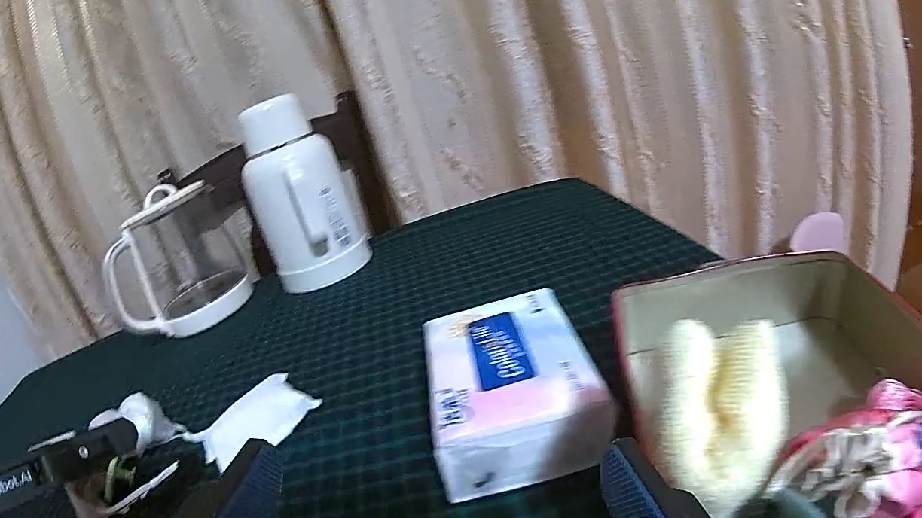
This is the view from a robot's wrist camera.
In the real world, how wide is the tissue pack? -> about 9.0 centimetres
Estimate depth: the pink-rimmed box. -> about 24.1 centimetres
